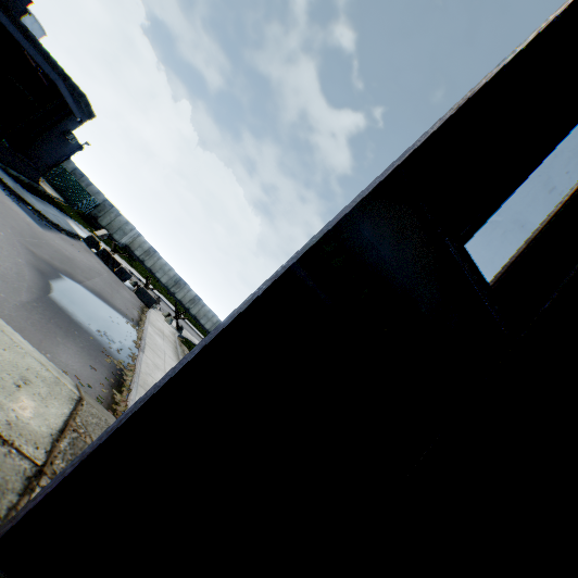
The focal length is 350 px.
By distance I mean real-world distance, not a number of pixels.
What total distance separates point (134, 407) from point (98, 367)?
8.39m

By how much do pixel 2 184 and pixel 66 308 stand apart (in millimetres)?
11564

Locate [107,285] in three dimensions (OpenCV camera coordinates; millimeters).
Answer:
(-11075, -263, 20498)

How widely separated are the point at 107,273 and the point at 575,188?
83.2ft

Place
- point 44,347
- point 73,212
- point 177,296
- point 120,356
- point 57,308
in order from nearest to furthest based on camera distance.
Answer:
point 44,347 < point 57,308 < point 120,356 < point 73,212 < point 177,296

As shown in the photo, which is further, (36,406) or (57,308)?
(57,308)

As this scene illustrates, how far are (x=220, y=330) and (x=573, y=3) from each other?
220 inches

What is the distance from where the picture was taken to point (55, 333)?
9.32 meters

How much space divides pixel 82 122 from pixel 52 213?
29.4 feet

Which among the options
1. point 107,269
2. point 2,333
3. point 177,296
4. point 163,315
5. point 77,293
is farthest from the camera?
point 177,296

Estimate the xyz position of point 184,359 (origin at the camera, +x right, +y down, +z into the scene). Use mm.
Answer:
(-936, 606, 3034)

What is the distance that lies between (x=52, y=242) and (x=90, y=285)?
3.01 m

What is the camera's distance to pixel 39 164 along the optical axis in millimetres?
27260

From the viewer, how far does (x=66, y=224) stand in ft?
79.0

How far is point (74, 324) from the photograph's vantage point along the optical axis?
36.1 ft

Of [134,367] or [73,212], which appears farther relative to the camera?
[73,212]

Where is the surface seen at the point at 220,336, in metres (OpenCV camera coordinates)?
(-0.61, 0.40, 2.98)

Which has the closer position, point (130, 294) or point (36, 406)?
point (36, 406)

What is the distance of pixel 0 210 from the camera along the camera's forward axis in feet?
45.1

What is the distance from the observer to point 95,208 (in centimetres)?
4230

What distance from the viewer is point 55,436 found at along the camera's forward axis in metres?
4.85

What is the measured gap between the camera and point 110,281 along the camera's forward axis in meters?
22.2

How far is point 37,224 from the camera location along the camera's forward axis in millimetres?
17390
